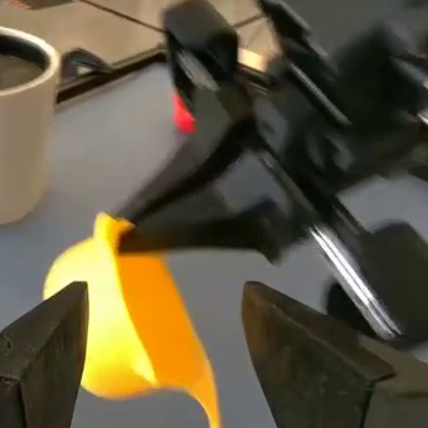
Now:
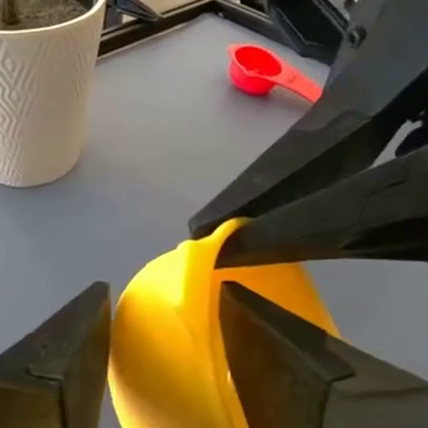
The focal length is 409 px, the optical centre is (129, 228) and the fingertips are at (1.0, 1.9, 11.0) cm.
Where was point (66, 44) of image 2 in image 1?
[23, 104]
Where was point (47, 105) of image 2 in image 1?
[7, 155]
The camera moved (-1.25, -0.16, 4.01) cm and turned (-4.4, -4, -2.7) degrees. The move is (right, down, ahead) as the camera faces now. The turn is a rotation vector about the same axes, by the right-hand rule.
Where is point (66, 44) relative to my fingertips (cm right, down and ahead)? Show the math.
Same point in image 1: (23, 104)
Lens distortion: small
Corrected for the turn = (23, 104) rotated by (4.4, 4, 2.7) degrees = (57, 67)
Parallax in y = 67 - 44 = 23 px
Pixels from centre = 67 - 228 = -161 px
Depth = (focal length × move down - pixels from centre × move ahead) / parallax = (409 × (-0.16) - (-161) × 4.01) / 23 = (-65.44 - (-645.61)) / 23 = 580.17 / 23 = 25.2 cm
Right of the camera = (x - centre x) × depth / focal length = (66 - 129) × 25.2 / 409 = -3.9 cm
Down from the camera = (y - centre y) × depth / focal length = (44 - 228) × 25.2 / 409 = -11.3 cm
Offset = (right, down, depth) - fingertips = (-3.9, -11.3, 25.2) - (1.0, 1.9, 11.0) = (-4.9, -13.2, 14.2) cm
Is that point where the fingertips would close? no
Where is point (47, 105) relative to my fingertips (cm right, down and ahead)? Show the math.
Same point in image 1: (7, 155)
Lens distortion: small
Corrected for the turn = (7, 155) rotated by (4.4, 4, 2.7) degrees = (40, 119)
Parallax in y = 119 - 105 = 14 px
Pixels from centre = 119 - 228 = -109 px
Depth = (focal length × move down - pixels from centre × move ahead) / parallax = (409 × (-0.16) - (-109) × 4.01) / 14 = (-65.44 - (-437.09)) / 14 = 371.65 / 14 = 26.5 cm
Right of the camera = (x - centre x) × depth / focal length = (47 - 129) × 26.5 / 409 = -5.3 cm
Down from the camera = (y - centre y) × depth / focal length = (105 - 228) × 26.5 / 409 = -8.0 cm
Offset = (right, down, depth) - fingertips = (-5.3, -8.0, 26.5) - (1.0, 1.9, 11.0) = (-6.3, -9.9, 15.5) cm
Is that point where the fingertips would close? no
